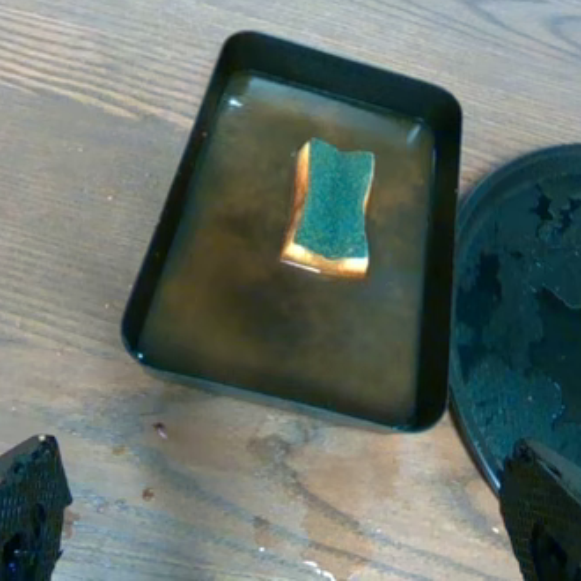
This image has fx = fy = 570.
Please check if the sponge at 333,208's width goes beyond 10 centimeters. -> no
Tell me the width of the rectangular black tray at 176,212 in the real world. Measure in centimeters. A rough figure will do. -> 19 centimeters
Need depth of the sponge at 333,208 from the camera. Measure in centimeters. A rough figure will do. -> About 38 centimeters from the camera.
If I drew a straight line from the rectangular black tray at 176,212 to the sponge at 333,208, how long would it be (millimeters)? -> Straight line: 104 millimeters.
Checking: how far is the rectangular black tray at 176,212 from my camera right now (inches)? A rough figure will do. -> Roughly 15 inches from the viewpoint.
